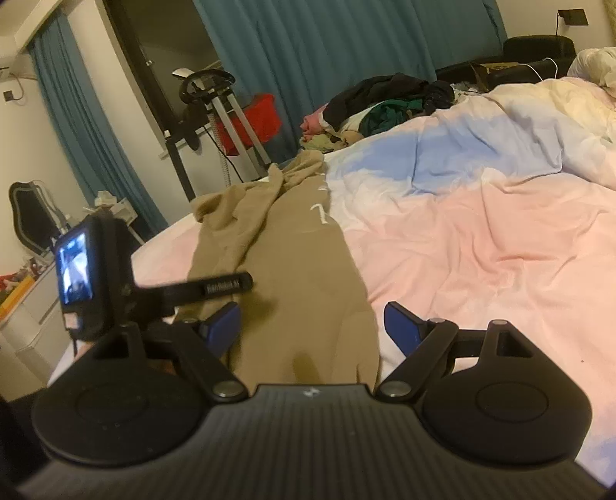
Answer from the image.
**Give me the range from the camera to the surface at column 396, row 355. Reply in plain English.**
It's 18.8 cm away.

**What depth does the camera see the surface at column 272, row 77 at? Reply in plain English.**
Estimated at 135.7 cm.

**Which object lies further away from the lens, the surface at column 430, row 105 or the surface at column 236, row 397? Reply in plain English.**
Probably the surface at column 430, row 105.

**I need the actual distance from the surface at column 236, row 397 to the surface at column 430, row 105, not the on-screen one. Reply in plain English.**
Close to 125.0 cm.

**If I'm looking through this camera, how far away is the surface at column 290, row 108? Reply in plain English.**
It's 146.5 cm away.

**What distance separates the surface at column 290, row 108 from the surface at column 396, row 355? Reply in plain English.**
roughly 152.7 cm

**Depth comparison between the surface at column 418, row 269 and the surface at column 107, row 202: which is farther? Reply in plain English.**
My answer is the surface at column 107, row 202.

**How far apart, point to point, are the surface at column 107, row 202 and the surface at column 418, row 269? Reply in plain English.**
About 194.3 cm apart.

